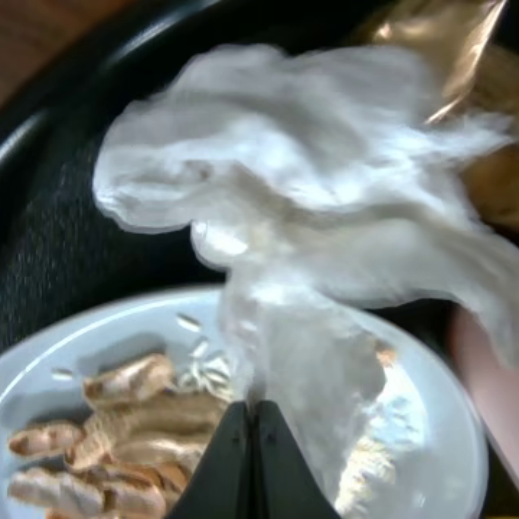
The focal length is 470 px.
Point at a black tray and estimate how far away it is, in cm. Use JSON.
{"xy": [15, 257], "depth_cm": 13.1}
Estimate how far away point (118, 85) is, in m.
0.118
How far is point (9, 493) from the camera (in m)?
0.150
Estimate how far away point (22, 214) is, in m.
0.127
